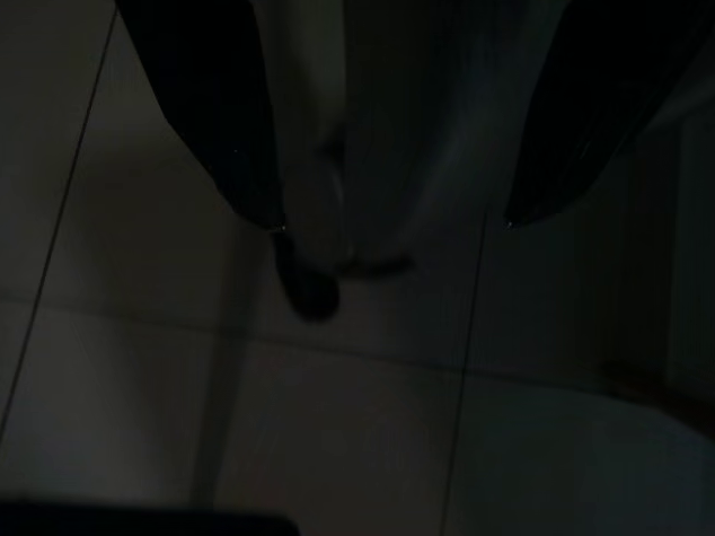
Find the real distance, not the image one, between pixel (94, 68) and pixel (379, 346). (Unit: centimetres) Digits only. 57.3
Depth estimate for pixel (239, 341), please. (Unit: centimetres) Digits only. 61.9
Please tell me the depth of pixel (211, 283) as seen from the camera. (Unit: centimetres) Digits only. 62.1
